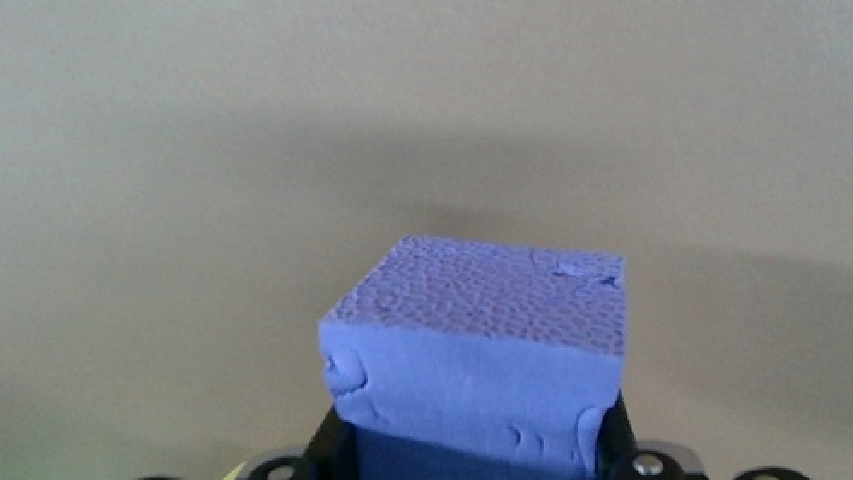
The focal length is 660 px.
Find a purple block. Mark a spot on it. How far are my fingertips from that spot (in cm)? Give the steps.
Where the fingertips would meet: at (481, 405), depth ≈ 16.4 cm
Purple block: at (474, 354), depth ≈ 12.4 cm
Ahead = object depth − fingertip depth = 12.4 − 16.4 = -4.0 cm
Right of the fingertips ≈ 0.1 cm
Down from the fingertips ≈ -2.4 cm
Straight-line distance = √(ahead² + right² + down²) = √((-4.0)² + 0.1² + (-2.4)²) = 4.7 cm
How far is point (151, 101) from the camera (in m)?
0.364
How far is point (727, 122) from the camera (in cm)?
29.0
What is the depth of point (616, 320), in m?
0.138
